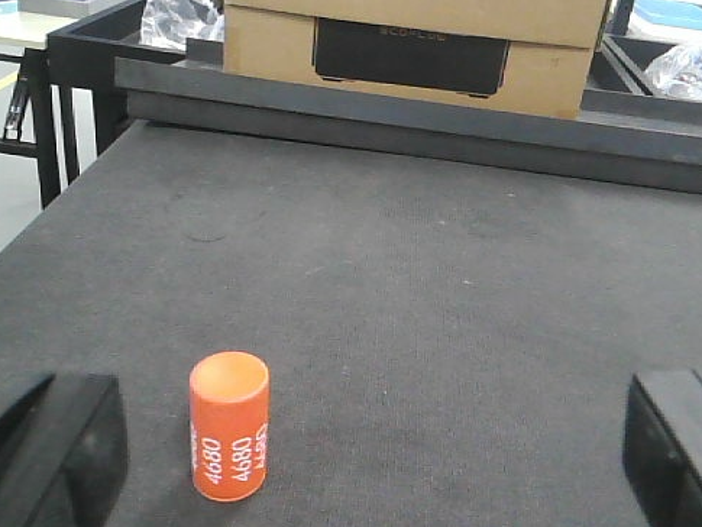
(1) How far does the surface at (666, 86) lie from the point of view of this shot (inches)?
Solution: 61.6 in
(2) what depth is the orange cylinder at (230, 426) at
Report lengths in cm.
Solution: 41.0 cm
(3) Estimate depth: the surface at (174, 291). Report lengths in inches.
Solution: 24.3 in
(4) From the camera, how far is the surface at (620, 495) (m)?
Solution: 0.479 m
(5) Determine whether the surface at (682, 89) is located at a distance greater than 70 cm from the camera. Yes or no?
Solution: Yes
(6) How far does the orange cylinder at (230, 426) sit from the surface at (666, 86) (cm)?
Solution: 146.5 cm
